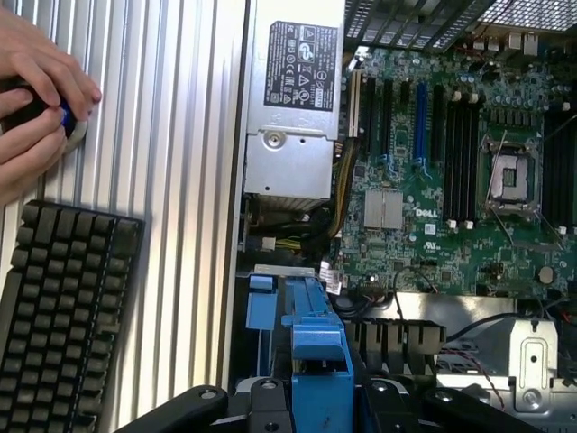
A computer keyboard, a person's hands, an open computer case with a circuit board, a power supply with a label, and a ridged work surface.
Estimate the camera's range to the black keyboard at column 64, row 316.
~14.1 in
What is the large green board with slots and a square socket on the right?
It is a computer motherboard.
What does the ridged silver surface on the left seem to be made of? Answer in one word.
Metal
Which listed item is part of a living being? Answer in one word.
Hands
Judging from the image, how far is the black keyboard at column 64, row 316 from the spot at pixel column 19, row 350?
~2.1 in
